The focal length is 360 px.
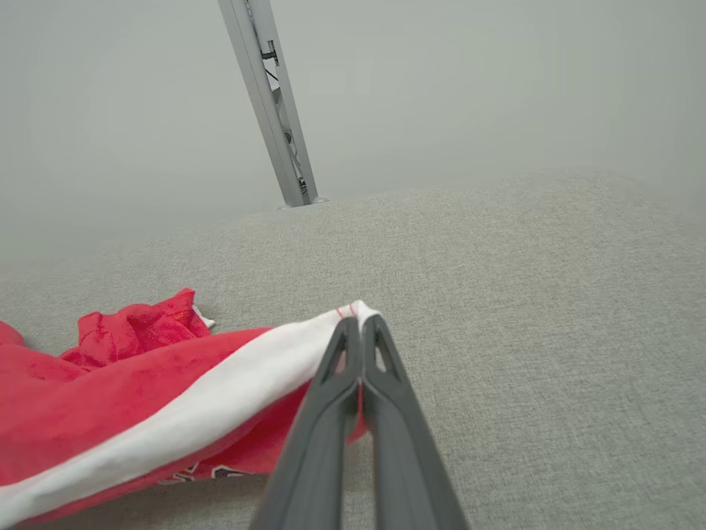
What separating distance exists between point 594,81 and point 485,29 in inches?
7.97

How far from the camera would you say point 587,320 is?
20.8 centimetres

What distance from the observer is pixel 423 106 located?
2.045 feet

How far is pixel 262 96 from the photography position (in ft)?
2.018

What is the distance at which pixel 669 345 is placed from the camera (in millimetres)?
187

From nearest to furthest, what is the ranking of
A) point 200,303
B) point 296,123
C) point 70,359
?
point 70,359, point 200,303, point 296,123

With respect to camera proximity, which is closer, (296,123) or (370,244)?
(370,244)

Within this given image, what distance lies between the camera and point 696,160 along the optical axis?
66.0 cm

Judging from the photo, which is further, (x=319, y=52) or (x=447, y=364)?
(x=319, y=52)

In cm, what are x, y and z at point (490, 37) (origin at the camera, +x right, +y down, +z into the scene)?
(20.6, -34.1, 56.5)

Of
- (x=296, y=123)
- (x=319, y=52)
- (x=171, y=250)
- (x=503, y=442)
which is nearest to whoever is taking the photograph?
(x=503, y=442)

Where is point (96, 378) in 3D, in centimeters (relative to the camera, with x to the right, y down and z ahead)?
(-10.4, 4.6, 14.2)

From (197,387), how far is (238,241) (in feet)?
0.857

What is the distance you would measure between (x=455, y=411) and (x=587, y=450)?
0.059 m

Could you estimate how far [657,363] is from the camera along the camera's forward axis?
0.180m

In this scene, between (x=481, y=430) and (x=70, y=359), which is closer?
(x=481, y=430)

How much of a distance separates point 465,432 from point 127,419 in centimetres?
14.2

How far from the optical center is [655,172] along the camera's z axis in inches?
26.57

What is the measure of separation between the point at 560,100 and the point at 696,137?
27.2 centimetres

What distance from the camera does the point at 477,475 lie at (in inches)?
5.88

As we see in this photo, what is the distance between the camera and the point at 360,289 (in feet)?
0.853

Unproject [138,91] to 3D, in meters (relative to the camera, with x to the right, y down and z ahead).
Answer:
(-0.348, -0.280, 0.604)

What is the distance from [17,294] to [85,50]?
1.401 ft
